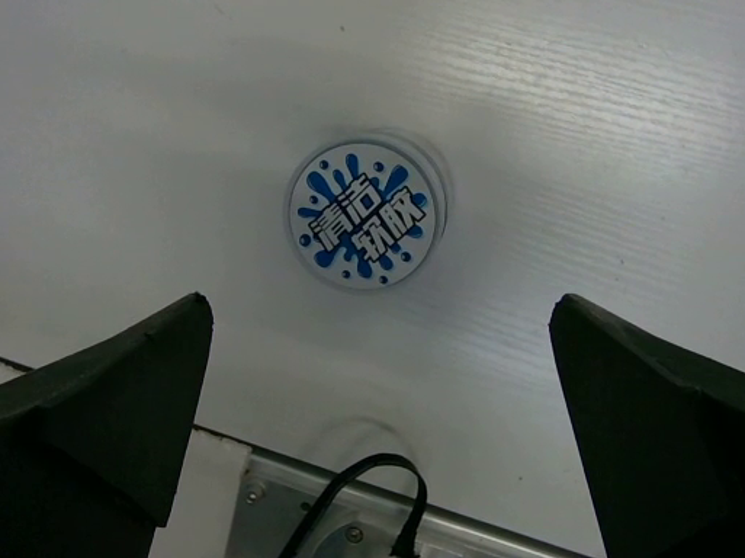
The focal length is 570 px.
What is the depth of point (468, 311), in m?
0.29
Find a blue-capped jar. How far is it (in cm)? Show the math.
Location: (369, 196)
Opposite edges: (288, 211), (446, 211)
Apparent size = 446 - 288 = 158 px
Real size ≈ 6.2 cm
Depth = focal length × real size / apparent size = 570 × 6.2 / 158 = 22.4 cm
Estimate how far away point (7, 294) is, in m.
0.34
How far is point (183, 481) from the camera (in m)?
0.34
